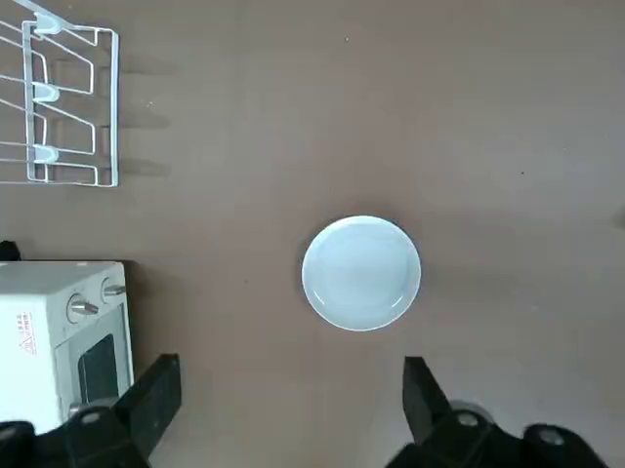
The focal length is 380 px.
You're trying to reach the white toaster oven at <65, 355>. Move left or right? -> left
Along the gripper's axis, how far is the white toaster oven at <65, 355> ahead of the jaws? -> 10.6 inches
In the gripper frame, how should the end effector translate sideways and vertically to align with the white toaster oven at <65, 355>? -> 11.4 inches left, 4.8 inches down
